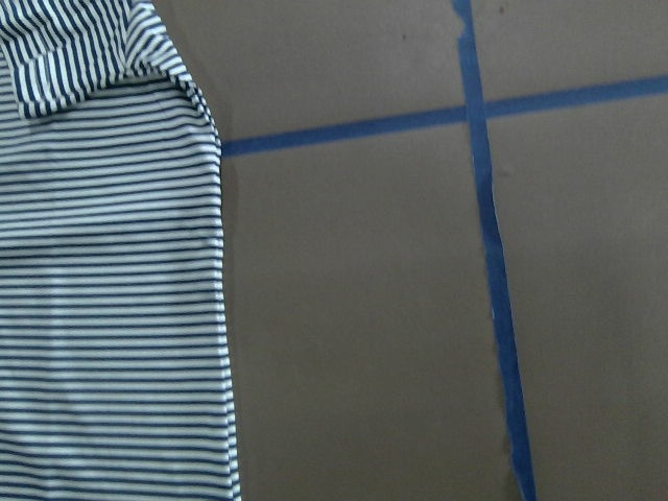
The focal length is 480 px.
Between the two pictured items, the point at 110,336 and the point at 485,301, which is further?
the point at 110,336

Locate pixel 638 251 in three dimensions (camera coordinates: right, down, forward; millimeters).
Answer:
(156, 1, 248)

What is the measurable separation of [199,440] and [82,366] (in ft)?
0.275

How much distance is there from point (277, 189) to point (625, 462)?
0.756 ft

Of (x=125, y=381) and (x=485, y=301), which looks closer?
(x=485, y=301)

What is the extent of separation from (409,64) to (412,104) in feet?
0.080

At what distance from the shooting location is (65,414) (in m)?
0.282

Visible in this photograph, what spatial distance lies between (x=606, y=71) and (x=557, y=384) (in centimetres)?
16.9

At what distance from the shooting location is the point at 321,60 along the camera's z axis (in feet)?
0.937

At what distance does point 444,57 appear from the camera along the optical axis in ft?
0.902

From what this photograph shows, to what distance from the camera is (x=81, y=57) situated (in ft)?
0.994

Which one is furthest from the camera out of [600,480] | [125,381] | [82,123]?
[82,123]

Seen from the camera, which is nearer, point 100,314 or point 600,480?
point 600,480

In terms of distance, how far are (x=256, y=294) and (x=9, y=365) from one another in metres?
0.159

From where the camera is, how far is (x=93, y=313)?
28.7 centimetres

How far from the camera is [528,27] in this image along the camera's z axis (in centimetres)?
27.0

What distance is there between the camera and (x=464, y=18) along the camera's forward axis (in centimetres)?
27.5

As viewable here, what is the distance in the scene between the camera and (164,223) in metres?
0.286

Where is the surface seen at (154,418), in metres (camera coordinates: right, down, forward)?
(-0.103, 0.096, 0.275)

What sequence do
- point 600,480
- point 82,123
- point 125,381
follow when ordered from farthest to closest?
1. point 82,123
2. point 125,381
3. point 600,480

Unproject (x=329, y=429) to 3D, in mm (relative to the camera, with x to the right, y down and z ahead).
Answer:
(-3, 98, 261)

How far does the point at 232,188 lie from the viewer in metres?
0.284

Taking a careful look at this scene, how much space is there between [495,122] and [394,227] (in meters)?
0.080
